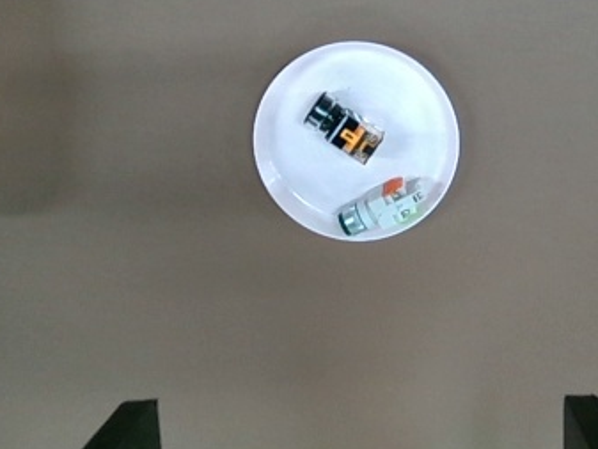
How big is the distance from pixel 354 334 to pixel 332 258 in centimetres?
8.5

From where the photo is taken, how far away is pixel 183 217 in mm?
683

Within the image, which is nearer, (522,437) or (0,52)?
(0,52)

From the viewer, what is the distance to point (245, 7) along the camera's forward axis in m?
0.601

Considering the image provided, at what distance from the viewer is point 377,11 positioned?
0.584 m

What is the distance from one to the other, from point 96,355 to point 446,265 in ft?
1.213

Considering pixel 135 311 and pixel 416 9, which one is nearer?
pixel 416 9

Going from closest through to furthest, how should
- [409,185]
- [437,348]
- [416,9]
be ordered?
[416,9] → [409,185] → [437,348]

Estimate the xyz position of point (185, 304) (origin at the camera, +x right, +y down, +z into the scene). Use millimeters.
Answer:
(-110, 78, 717)

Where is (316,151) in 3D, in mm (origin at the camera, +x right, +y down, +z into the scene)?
(17, -67, 635)

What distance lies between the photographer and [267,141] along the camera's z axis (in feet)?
2.074

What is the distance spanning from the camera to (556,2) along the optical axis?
555mm

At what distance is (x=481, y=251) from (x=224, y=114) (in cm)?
27.4

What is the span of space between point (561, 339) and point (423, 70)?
30.7 cm

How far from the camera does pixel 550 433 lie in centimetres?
71.0

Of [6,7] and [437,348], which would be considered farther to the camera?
[437,348]

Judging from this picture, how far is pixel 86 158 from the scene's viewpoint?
0.677 metres

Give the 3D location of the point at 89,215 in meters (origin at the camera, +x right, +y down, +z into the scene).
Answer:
(-0.197, -0.010, 0.697)

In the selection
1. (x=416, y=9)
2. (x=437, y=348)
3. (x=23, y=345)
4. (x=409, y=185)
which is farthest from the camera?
(x=23, y=345)

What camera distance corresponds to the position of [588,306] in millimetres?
652

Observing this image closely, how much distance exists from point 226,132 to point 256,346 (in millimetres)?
223

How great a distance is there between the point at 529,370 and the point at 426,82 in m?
0.315

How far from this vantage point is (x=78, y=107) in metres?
0.659
